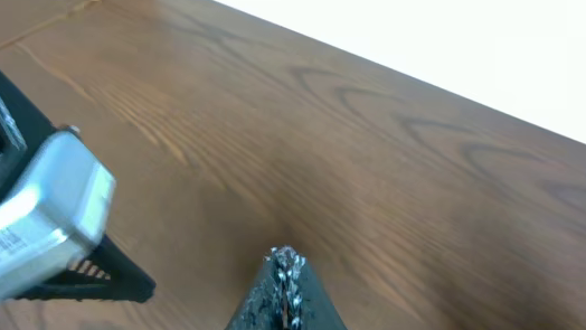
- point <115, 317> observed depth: 37.2 centimeters
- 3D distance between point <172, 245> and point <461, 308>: 32.4 centimeters
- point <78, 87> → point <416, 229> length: 57.9 centimeters
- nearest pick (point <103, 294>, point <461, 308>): point <103, 294>
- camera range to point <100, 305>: 37.9 centimeters
